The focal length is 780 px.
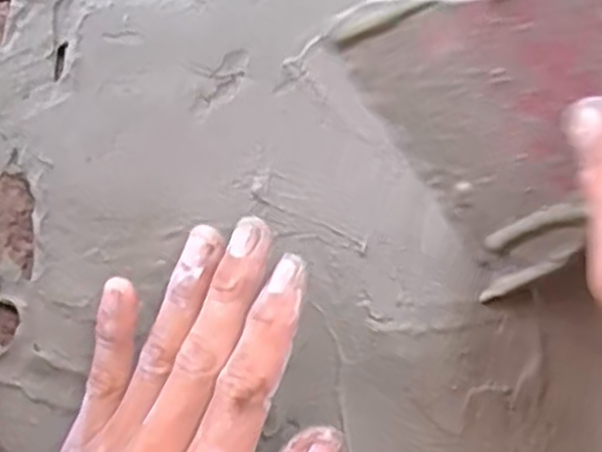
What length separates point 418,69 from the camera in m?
0.28

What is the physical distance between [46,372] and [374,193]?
0.545 feet

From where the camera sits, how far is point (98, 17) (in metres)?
0.30

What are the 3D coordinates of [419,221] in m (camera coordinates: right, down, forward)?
(0.048, -0.002, 0.311)

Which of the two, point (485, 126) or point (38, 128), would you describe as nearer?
point (485, 126)

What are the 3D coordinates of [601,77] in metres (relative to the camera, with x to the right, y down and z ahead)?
(0.093, -0.046, 0.237)

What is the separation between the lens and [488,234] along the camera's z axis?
0.30 meters

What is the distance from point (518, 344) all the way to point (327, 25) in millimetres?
152

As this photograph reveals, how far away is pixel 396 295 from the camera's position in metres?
0.32

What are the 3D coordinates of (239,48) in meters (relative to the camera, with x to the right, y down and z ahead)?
(-0.023, -0.067, 0.298)

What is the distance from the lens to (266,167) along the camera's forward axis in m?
0.31

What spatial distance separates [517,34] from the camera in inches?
9.80

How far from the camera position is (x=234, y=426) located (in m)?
0.28

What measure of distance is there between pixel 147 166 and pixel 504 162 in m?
0.14

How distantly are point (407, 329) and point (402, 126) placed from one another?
0.09m

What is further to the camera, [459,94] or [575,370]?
[575,370]

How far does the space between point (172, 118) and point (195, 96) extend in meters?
0.01

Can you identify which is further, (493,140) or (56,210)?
(56,210)

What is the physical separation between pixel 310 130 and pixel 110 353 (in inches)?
4.53

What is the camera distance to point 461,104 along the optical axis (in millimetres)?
278

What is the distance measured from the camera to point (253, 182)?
1.026ft
